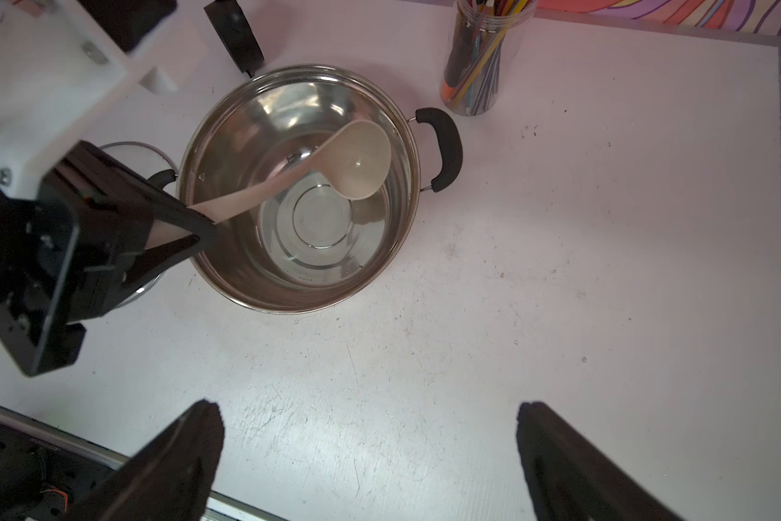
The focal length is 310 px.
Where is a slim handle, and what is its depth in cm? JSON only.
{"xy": [431, 115], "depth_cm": 32.0}
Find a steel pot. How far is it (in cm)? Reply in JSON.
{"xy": [305, 249], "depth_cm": 43.8}
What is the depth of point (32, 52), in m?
0.105
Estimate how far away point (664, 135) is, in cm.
42.0
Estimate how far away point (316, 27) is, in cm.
51.5
